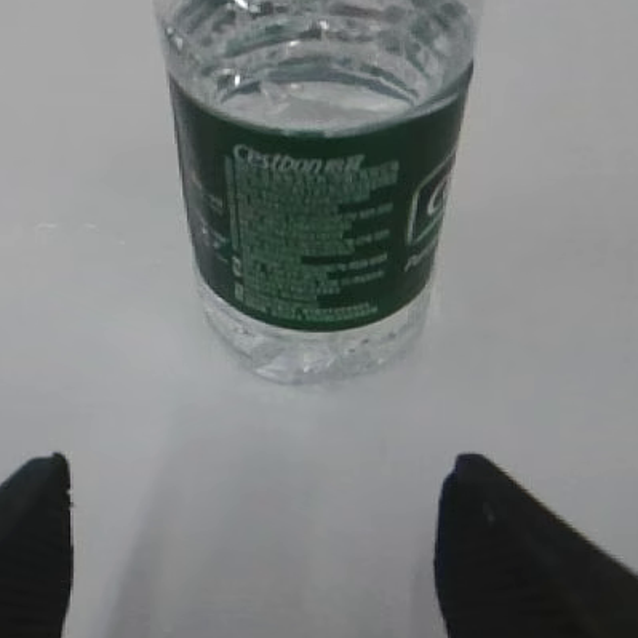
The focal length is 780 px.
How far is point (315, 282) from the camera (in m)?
0.161
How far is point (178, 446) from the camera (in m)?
0.190
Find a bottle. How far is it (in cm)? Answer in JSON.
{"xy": [319, 75], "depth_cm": 13.1}
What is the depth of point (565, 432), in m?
0.187
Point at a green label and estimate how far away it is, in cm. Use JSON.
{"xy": [314, 229], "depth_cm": 14.9}
